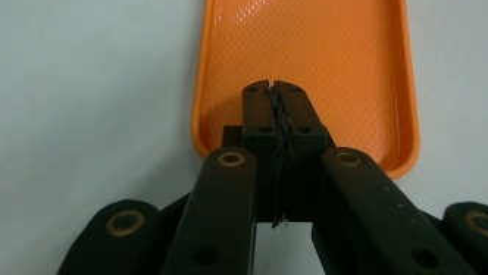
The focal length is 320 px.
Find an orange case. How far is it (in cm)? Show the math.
Position in the image: (305, 28)
Edge pixels: (200, 50), (409, 50)
Span in pixels = 409 - 200 = 209 px
Real span ≈ 7.8 cm
Depth = focal length * real span / span in pixels = 320 * 7.8 / 209 = 11.9 cm
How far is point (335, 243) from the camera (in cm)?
6.5
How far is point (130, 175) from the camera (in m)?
0.107
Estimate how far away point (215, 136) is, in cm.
11.0
